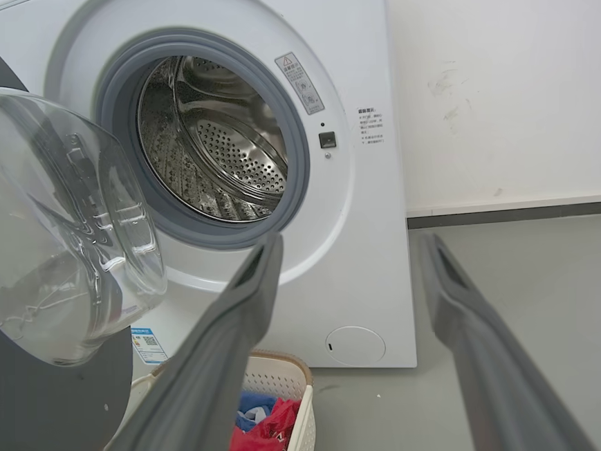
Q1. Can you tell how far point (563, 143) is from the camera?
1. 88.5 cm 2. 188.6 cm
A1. 1.

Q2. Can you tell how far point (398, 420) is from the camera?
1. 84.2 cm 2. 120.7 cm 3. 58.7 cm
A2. 3.

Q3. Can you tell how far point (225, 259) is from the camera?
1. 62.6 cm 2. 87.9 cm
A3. 1.

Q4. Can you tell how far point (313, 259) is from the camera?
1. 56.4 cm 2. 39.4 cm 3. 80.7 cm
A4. 1.

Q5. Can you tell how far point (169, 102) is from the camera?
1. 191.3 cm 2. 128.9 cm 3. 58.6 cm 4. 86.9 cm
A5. 4.

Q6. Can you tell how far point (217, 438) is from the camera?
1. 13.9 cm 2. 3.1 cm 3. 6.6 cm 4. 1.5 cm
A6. 3.

